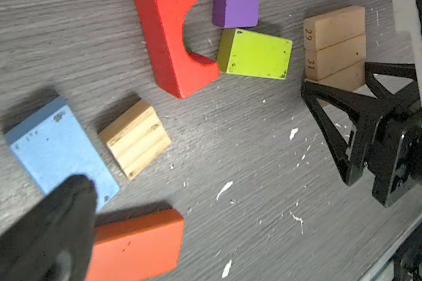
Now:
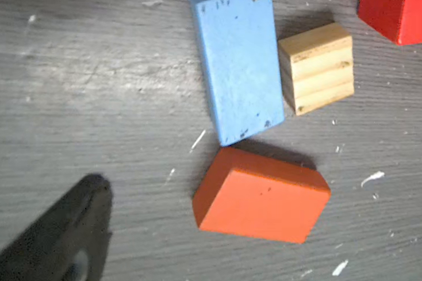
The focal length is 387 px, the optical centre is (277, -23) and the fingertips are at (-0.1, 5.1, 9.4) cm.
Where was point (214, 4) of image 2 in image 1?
[25, 139]
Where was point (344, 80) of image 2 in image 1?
[159, 137]
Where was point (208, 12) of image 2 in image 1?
[22, 147]
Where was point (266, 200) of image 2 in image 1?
[130, 252]
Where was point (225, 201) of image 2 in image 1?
[95, 271]
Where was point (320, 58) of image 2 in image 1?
[132, 132]
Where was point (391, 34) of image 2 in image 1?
[176, 93]
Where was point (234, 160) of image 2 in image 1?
[92, 238]
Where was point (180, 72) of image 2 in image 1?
[20, 196]
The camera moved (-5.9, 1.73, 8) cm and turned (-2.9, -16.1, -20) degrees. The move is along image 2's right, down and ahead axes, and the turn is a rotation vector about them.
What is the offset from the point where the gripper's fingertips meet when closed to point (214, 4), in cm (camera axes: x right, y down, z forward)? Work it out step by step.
Match in image 1: (25, 139)
Lens distortion: small
Without the rotation = (25, 139) rotated by (2.9, 16.1, 20) degrees = (130, 33)
Shift in x = 130 - 214 = -84 px
Pixels from centre = 130 - 277 = -147 px
Depth = (focal length * move right - pixels from centre * move ahead) / shift = (387 * (-5.9) - (-147) * 8) / (-84) = (-2283.3 - (-1176)) / (-84) = -1107.3 / (-84) = 13.2 cm
Right of the camera = (x - centre x) * depth / focal length = (214 - 277) * 13.2 / 387 = -2.1 cm
Down from the camera = (y - centre y) * depth / focal length = (4 - (-23)) * 13.2 / 387 = 0.9 cm
Offset = (right, down, depth) - fingertips = (-2.1, 0.9, 13.2) - (-0.1, 5.1, 9.4) = (-2.0, -4.2, 3.8) cm
Would the fingertips close on that exact spot? no
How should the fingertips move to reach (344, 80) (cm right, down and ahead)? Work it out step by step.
Match in image 1: (159, 137)
Lens distortion: small
Without the rotation = (159, 137) rotated by (2.9, 16.1, 20) degrees = (230, 78)
Shift in x = 230 - 344 = -114 px
Pixels from centre = 230 - 277 = -47 px
Depth = (focal length * move right - pixels from centre * move ahead) / shift = (387 * (-5.9) - (-47) * 8) / (-114) = (-2283.3 - (-376)) / (-114) = -1907.3 / (-114) = 16.7 cm
Right of the camera ~ 2.9 cm
Down from the camera ~ 4.2 cm
Offset = (right, down, depth) - fingertips = (2.9, 4.2, 16.7) - (-0.1, 5.1, 9.4) = (3.0, -0.9, 7.3) cm
Would the fingertips close on that exact spot? no
